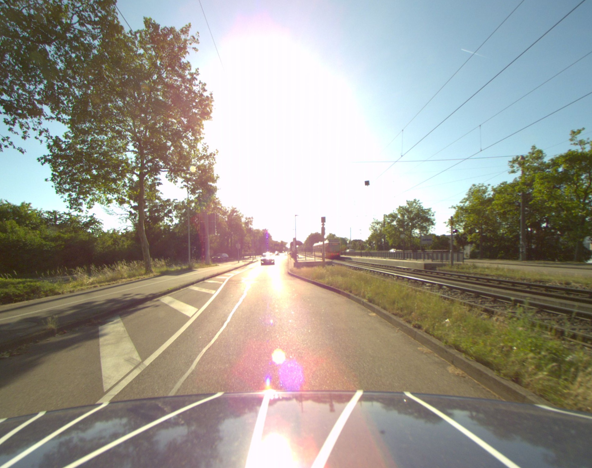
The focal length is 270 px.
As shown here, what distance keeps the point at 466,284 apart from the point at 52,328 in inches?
546

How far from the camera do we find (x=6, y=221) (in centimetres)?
2812

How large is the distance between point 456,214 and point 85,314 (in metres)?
44.7

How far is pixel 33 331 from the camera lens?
17.1 feet

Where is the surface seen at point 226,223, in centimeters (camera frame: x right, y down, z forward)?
(-1635, -228, 6095)

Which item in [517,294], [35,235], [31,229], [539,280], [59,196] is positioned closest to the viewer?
[517,294]

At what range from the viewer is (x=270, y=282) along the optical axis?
1458 cm

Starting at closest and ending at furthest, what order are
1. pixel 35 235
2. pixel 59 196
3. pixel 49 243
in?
1. pixel 59 196
2. pixel 49 243
3. pixel 35 235

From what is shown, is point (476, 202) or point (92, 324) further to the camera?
point (476, 202)

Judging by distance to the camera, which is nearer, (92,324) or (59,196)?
(92,324)

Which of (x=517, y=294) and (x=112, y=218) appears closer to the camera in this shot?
(x=517, y=294)

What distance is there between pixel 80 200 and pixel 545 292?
2267 centimetres

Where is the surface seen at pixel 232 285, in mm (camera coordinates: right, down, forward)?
(-3465, 2748, 13890)

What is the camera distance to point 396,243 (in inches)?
2520

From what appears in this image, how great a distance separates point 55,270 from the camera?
81.6 ft

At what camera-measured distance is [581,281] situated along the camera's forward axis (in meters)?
10.9

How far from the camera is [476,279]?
1348 cm

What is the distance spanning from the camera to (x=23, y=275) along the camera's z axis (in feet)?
73.1

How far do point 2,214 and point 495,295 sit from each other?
140ft

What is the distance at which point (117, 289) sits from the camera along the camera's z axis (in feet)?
37.5

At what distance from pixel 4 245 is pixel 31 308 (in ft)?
77.0

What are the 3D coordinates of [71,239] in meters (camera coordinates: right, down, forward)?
(-26.15, 0.57, 28.66)

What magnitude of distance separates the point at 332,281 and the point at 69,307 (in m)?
9.30
